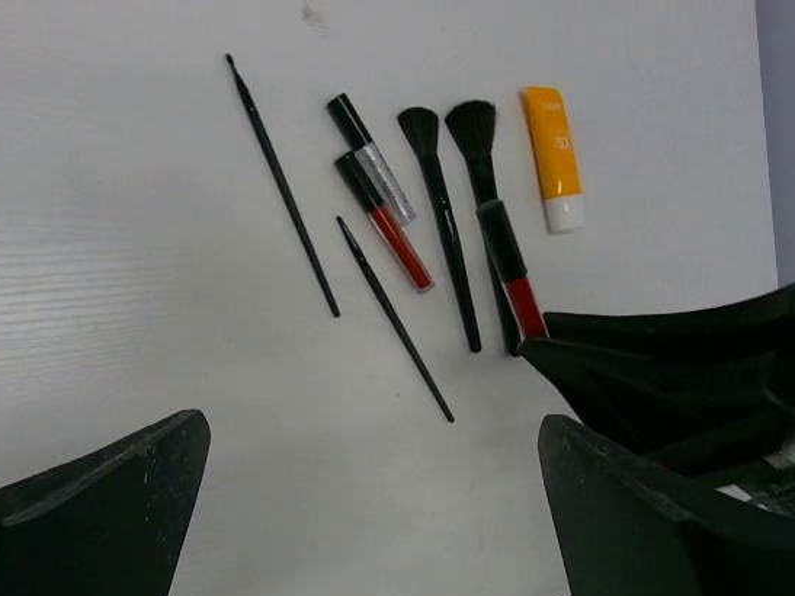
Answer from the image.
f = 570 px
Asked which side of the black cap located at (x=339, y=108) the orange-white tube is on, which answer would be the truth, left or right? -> right
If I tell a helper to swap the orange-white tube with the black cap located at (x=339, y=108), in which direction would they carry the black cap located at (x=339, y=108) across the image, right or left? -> right
